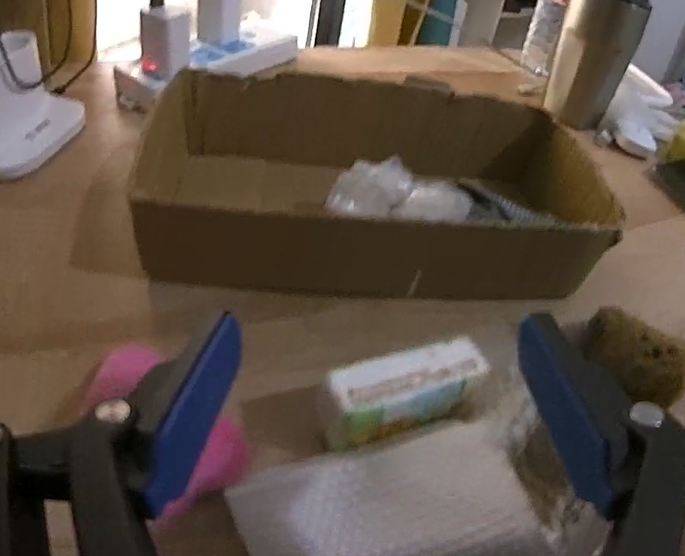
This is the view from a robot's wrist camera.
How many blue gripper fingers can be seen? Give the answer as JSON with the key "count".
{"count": 2}
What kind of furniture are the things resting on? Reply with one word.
Table
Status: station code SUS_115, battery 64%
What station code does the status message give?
The station code is SUS_115.
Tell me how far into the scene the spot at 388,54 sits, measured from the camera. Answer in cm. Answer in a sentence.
The distance between the lens and the spot at 388,54 is 49.8 cm.
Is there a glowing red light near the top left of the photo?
Yes, there is.
